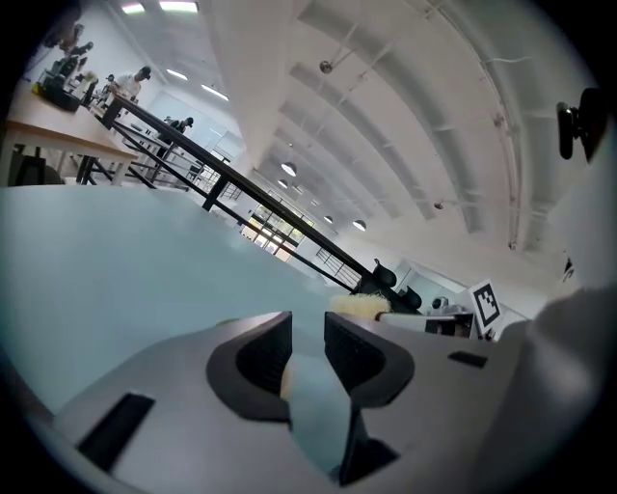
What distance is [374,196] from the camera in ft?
15.764

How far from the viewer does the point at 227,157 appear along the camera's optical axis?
14.230ft

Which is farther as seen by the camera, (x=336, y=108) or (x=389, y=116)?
(x=336, y=108)

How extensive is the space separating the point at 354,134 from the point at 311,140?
1525 millimetres

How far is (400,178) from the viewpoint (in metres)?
3.418

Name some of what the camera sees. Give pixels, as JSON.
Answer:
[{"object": "scrubber", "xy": [359, 305]}]

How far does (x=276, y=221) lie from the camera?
7423 millimetres

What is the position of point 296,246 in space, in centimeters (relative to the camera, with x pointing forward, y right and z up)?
(767.2, -62.4, -20.2)

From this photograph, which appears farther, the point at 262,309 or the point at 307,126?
the point at 307,126

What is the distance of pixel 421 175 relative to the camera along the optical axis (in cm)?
287.0

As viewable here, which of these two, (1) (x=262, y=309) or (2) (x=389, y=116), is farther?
(2) (x=389, y=116)

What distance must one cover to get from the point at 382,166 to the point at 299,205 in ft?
16.255

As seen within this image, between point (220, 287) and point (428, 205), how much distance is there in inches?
198.93

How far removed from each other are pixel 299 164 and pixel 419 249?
5459 millimetres

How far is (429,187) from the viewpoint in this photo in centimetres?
298.9

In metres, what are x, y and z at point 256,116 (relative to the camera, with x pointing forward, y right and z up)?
(3.074, -1.383, 3.417)

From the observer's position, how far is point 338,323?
3.33 inches

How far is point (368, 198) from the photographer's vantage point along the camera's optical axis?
16.660 ft
